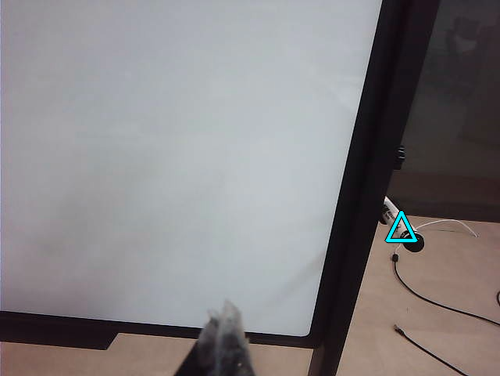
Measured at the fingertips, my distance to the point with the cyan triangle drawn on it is 22.9 cm.
